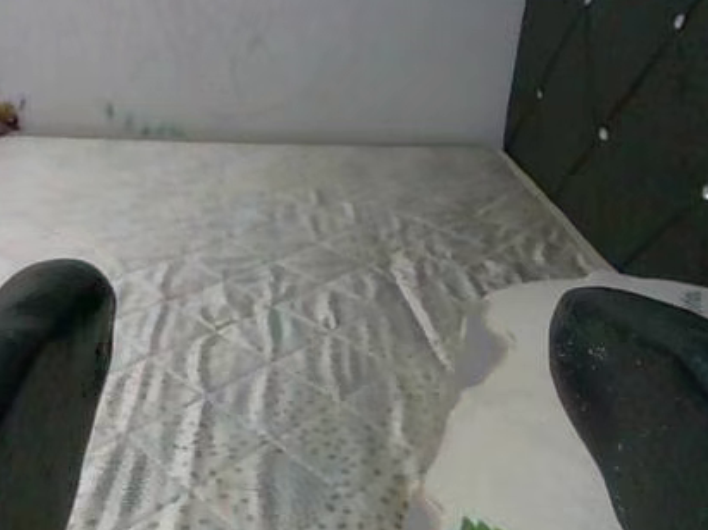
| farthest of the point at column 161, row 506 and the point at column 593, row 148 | point at column 593, row 148 |
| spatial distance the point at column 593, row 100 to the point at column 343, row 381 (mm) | 640 |
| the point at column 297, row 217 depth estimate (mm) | 1149 |
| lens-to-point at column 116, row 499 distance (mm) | 595 |
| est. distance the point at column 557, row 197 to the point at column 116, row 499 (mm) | 905 |
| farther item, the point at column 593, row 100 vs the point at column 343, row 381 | point at column 593, row 100 |
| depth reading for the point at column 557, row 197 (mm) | 1239 |
